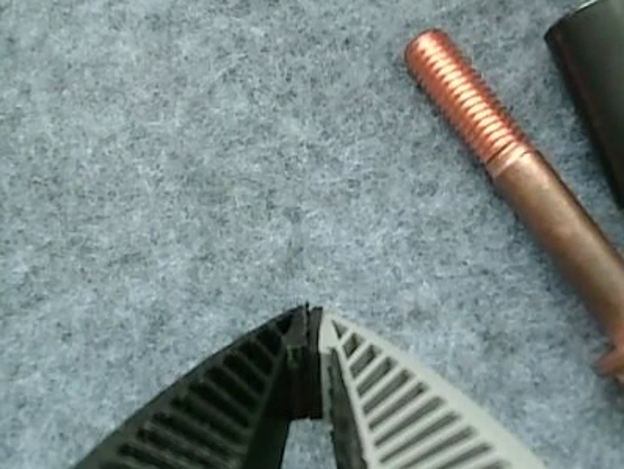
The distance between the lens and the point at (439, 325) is 132 millimeters.
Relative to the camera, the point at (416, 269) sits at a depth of 134 millimeters.
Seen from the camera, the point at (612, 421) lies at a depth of 126 millimeters.
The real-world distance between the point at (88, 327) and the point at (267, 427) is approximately 58 millimeters.
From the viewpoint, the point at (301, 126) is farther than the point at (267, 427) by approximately 35 millimeters.
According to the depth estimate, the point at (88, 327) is 146 millimeters from the camera.
